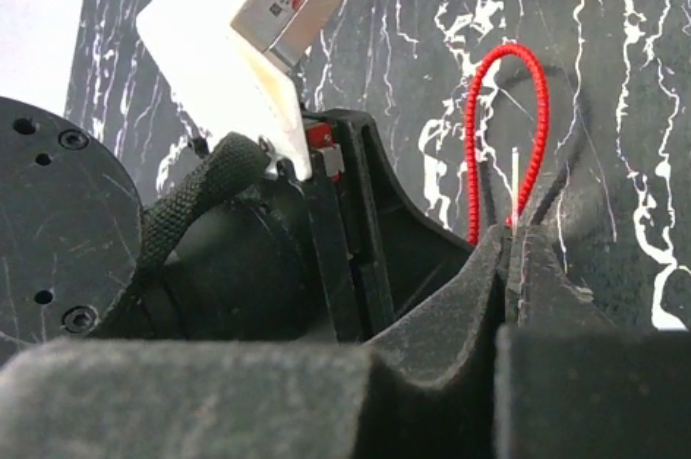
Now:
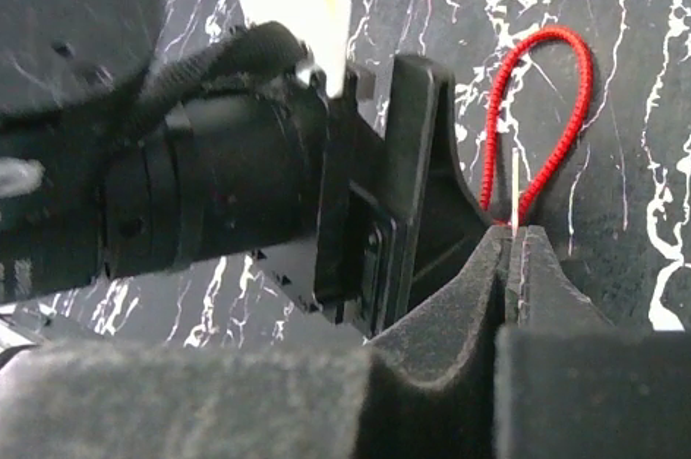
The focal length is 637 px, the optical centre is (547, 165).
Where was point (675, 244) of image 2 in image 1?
[666, 249]
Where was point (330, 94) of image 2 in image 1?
[300, 177]
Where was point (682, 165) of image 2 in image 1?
[661, 170]
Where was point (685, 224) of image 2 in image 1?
[673, 227]
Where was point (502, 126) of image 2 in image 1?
[480, 155]
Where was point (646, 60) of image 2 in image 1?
[608, 71]
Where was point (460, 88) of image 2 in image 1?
[432, 123]
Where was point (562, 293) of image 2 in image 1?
on the gripper
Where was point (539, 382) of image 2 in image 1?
on the gripper
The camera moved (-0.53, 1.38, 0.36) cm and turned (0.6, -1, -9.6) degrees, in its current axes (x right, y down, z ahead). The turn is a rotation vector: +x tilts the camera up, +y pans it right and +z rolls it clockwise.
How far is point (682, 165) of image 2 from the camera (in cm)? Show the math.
In image 1: (661, 170)
Lens distortion: small
Corrected for the turn = (661, 170) rotated by (-0.6, 1, 9.6) degrees = (669, 197)
Parallax in y = 197 − 165 = 32 px
Pixels from centre = 197 − 165 = 32 px
Depth = (focal length × move down − pixels from centre × move ahead) ÷ parallax = (637 × 1.38 − 32 × 0.36) ÷ 32 = (879.06 − 11.52) ÷ 32 = 867.54 ÷ 32 = 27.1 cm
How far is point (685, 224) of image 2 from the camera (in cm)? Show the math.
In image 1: (673, 227)
Lens distortion: small
Corrected for the turn = (673, 227) rotated by (-0.6, 1, 9.6) degrees = (672, 255)
Parallax in y = 255 − 224 = 31 px
Pixels from centre = 255 − 165 = 90 px
Depth = (focal length × move down − pixels from centre × move ahead) ÷ parallax = (637 × 1.38 − 90 × 0.36) ÷ 31 = (879.06 − 32.4) ÷ 31 = 846.66 ÷ 31 = 27.3 cm
